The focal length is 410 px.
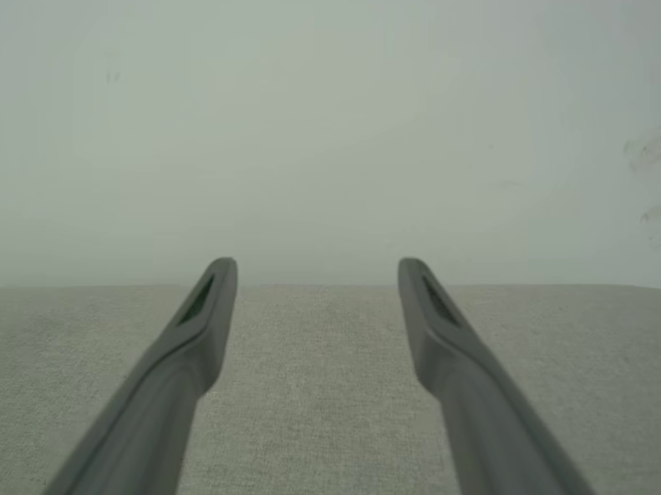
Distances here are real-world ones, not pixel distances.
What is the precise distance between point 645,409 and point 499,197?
355 mm

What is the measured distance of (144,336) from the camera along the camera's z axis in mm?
375

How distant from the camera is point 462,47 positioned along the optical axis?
51.2cm

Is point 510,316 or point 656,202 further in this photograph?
point 656,202

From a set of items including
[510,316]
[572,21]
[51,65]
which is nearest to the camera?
[510,316]

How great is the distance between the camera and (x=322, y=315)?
1.313 ft

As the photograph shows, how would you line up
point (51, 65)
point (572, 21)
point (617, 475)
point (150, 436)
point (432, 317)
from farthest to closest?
point (51, 65)
point (572, 21)
point (617, 475)
point (432, 317)
point (150, 436)

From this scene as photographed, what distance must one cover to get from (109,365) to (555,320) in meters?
0.40

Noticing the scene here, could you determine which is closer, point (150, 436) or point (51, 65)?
point (150, 436)

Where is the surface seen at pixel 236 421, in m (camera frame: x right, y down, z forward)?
(-0.064, 0.119, 0.275)

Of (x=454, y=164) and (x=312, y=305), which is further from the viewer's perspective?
(x=454, y=164)

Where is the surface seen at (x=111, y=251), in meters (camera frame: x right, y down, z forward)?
(-0.367, 0.007, 0.662)

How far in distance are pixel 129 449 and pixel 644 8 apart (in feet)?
2.18

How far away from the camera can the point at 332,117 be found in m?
0.55

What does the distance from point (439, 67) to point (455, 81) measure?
0.03 metres

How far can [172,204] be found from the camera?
621mm

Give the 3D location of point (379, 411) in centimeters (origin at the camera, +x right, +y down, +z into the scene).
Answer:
(3.4, 11.2, 28.0)

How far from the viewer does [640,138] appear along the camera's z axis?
53.7 centimetres

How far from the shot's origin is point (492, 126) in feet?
1.79

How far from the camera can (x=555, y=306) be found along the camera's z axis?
405mm

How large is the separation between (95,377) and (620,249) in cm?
67.8

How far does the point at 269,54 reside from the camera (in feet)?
1.74

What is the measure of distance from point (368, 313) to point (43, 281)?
0.63 metres
